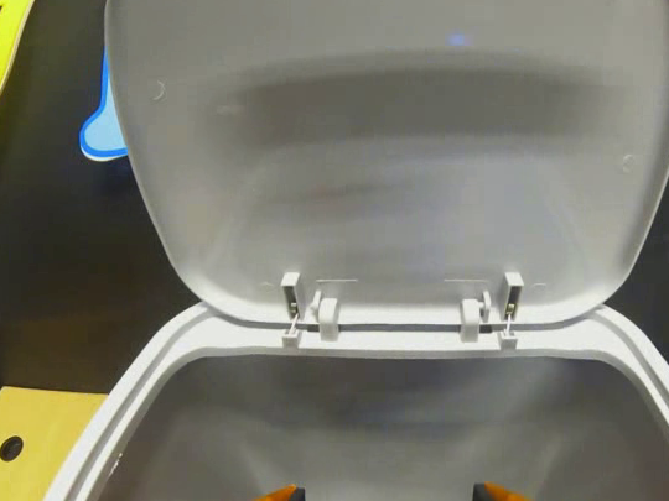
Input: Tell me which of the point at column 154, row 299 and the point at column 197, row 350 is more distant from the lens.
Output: the point at column 154, row 299
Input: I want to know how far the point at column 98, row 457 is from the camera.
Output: about 4.4 inches
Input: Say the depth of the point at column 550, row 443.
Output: about 6.8 inches
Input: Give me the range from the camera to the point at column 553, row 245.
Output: about 5.6 inches
